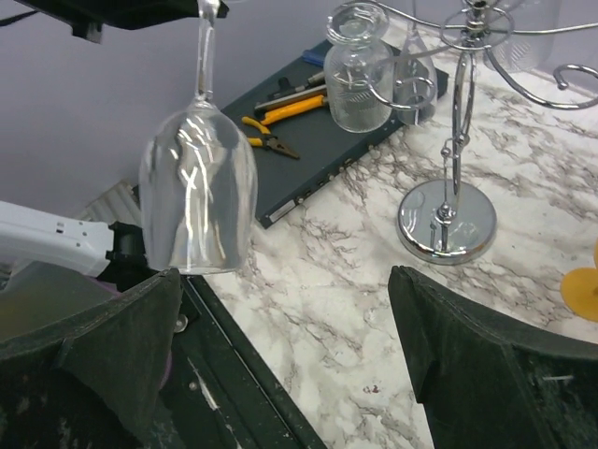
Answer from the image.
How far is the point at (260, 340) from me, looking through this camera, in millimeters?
548mm
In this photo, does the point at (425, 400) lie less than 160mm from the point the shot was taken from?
yes
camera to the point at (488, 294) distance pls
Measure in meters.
0.506m
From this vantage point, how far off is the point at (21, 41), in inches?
21.6in
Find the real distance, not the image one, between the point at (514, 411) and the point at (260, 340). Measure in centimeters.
51.1cm
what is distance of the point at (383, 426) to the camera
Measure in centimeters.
45.5cm
